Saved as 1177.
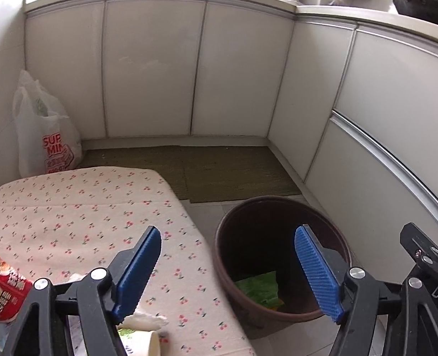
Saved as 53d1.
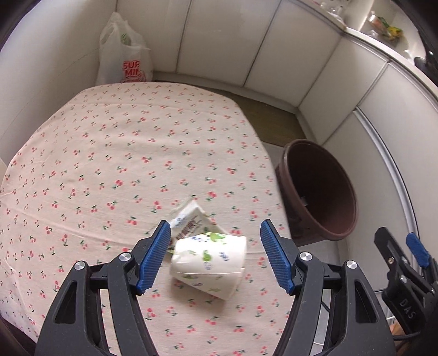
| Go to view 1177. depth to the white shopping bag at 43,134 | 0.624 m |
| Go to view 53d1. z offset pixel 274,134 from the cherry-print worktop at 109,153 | 0.576 m |
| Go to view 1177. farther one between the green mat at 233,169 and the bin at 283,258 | the green mat |
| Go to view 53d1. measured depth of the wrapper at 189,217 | 0.214 m |
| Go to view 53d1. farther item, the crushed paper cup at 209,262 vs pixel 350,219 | pixel 350,219 |
